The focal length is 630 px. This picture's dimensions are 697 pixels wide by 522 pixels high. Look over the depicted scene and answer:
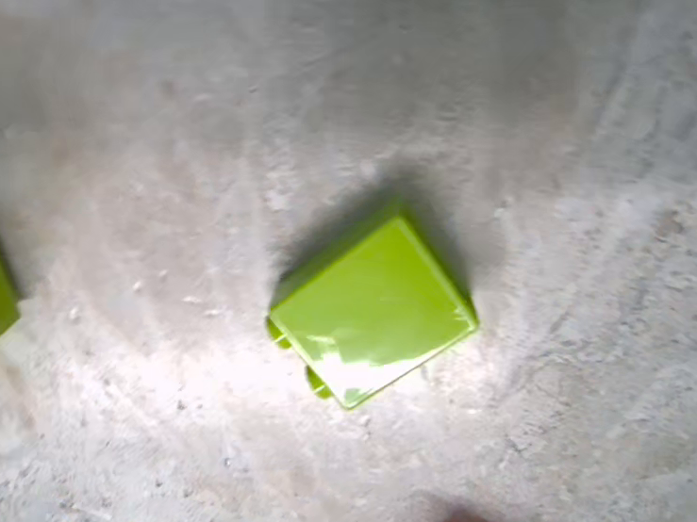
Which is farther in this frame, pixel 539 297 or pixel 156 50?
pixel 539 297

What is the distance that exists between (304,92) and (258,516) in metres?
0.116

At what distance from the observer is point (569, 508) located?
0.186 metres

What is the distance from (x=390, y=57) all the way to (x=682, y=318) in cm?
9.3

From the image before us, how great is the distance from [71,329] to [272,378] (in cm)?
5.6

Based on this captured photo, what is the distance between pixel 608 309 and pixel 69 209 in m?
0.137

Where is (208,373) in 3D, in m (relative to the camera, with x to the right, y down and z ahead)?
(-0.039, 0.029, 0.172)

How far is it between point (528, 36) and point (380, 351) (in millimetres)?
73

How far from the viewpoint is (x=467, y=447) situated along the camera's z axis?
7.06 inches

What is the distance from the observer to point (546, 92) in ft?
0.482

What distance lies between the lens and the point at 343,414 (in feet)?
0.577

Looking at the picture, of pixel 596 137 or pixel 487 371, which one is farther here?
pixel 487 371

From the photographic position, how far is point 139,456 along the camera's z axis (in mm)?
181

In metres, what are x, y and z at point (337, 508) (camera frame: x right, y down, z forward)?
(-0.004, 0.066, 0.186)

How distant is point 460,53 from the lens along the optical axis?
14.4 cm

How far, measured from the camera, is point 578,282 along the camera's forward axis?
0.162 meters

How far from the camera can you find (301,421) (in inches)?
6.95

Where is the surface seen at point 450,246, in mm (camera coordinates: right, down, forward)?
(24, -4, 160)

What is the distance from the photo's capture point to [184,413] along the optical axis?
17.6 cm

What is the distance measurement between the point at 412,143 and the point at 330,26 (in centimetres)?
3.1

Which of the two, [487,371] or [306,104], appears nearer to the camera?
[306,104]
